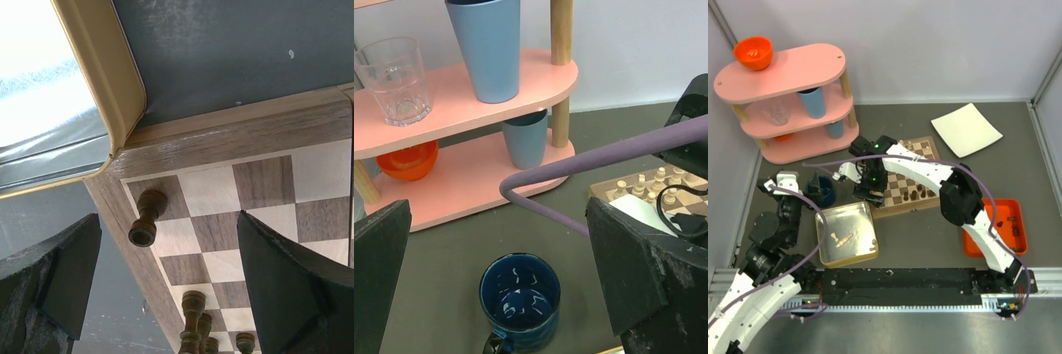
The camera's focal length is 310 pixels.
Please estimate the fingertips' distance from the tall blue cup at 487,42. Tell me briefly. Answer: Approximately 25.5 cm.
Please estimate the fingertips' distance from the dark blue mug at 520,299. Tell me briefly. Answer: Approximately 28.9 cm.
